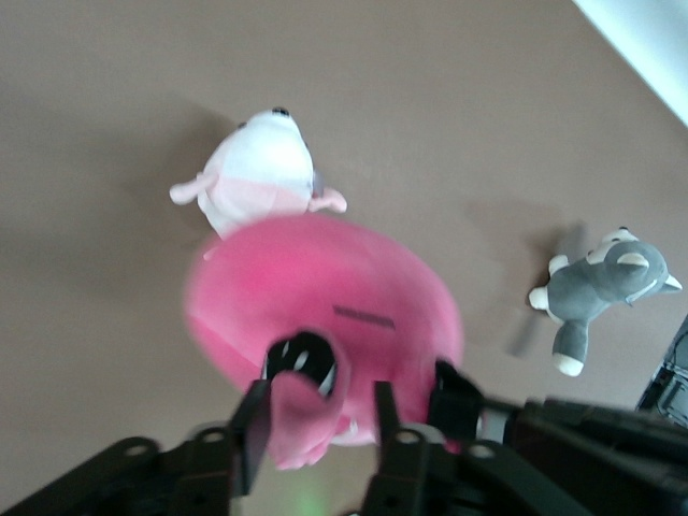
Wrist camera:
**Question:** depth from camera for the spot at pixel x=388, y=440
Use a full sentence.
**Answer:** The distance between the camera and the spot at pixel x=388, y=440 comes out to 116 mm.

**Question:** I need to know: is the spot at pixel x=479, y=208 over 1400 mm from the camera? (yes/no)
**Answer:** no

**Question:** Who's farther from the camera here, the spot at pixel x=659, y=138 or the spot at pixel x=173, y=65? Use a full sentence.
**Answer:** In terms of distance to the camera, between the spot at pixel x=659, y=138 and the spot at pixel x=173, y=65 the larger belongs to the spot at pixel x=659, y=138.

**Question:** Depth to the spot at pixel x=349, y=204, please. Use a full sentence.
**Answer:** From the lens, the spot at pixel x=349, y=204 is about 582 mm away.

